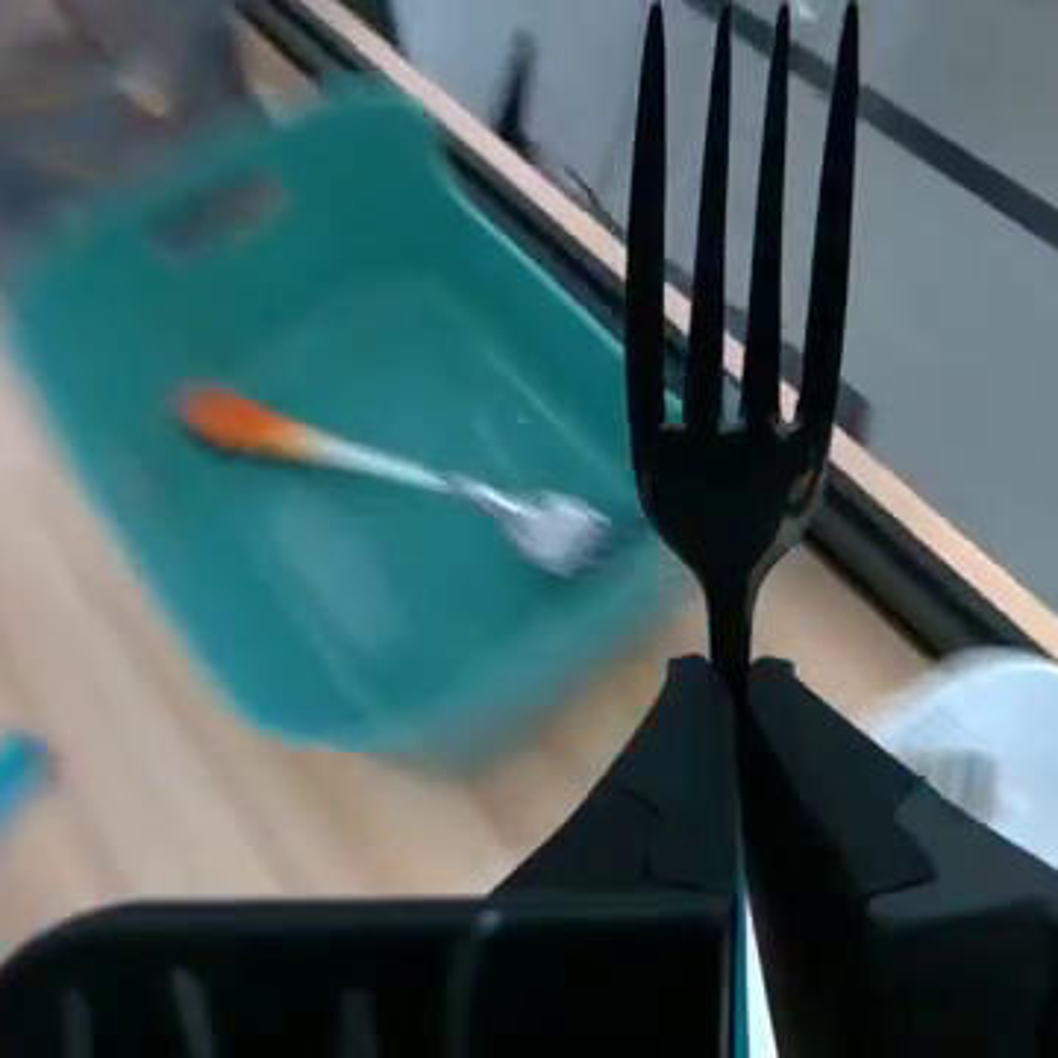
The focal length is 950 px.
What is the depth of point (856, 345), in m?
1.40
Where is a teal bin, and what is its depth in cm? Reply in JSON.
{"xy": [295, 274], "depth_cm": 34.2}
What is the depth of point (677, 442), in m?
0.11
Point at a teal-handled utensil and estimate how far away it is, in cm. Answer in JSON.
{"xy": [7, 774], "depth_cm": 28.8}
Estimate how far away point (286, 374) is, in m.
0.35
